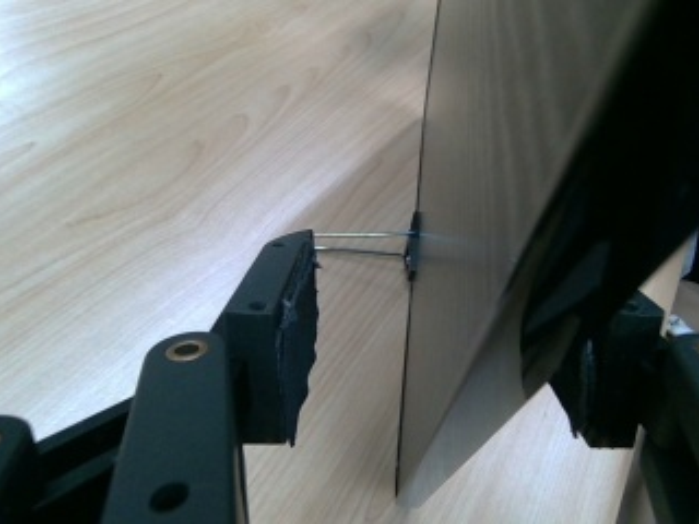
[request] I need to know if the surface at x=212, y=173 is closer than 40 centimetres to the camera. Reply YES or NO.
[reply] YES.
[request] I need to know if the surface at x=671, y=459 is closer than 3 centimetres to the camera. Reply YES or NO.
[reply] NO.
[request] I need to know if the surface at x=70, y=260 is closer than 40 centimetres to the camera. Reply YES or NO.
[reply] YES.
